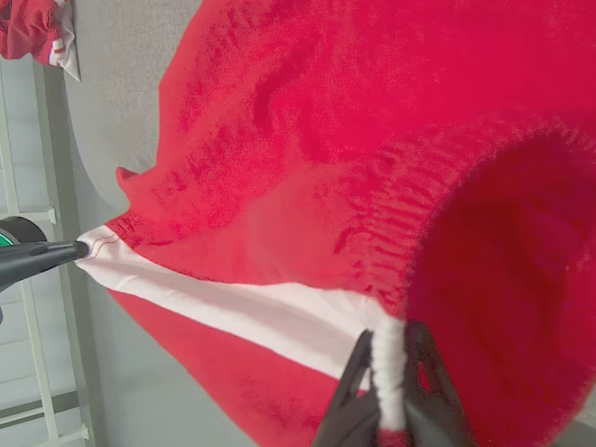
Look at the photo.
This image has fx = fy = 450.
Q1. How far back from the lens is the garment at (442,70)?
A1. about 13.2 cm

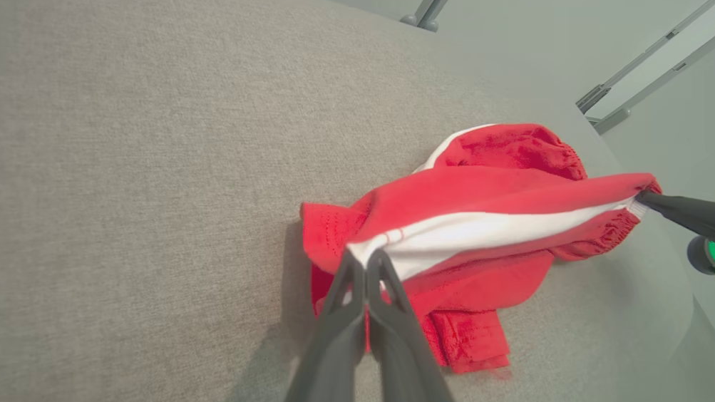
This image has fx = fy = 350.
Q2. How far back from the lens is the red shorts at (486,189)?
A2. about 23.0 cm

